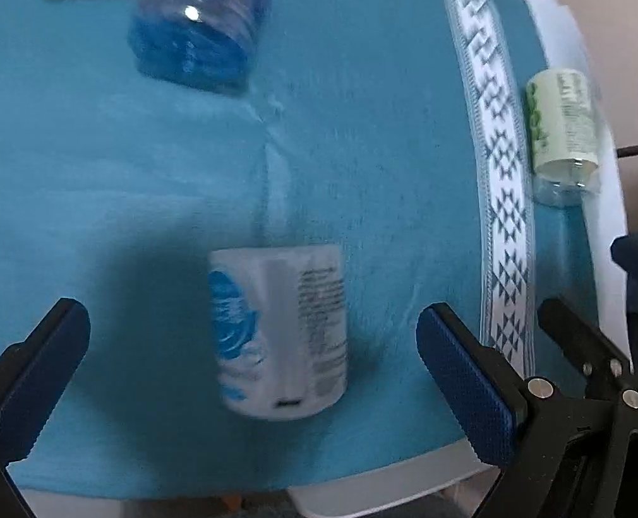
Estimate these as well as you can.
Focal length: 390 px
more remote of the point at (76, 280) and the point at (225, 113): The point at (225, 113)
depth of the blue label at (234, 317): 0.16 m
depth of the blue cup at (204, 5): 0.14 m
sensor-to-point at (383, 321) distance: 0.24 m
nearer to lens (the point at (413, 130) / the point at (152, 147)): The point at (152, 147)
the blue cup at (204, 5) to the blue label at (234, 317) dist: 0.14 m
